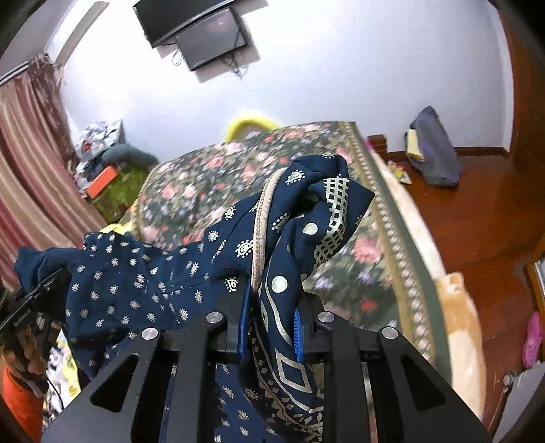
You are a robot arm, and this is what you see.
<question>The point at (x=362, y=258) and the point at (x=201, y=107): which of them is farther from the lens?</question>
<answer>point at (x=201, y=107)</answer>
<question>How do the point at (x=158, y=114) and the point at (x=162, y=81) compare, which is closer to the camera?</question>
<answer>point at (x=162, y=81)</answer>
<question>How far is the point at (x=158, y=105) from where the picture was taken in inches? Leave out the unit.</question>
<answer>46.9</answer>
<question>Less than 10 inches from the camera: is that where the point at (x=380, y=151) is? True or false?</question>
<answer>false</answer>
